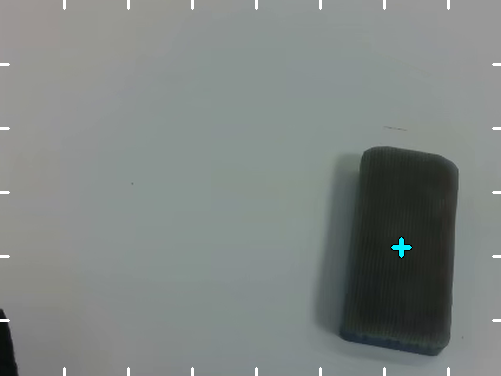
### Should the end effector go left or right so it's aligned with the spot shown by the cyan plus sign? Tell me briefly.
Going by the photo, right.

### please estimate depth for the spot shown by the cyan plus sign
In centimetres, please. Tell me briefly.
Looks like 32.4 centimeters.

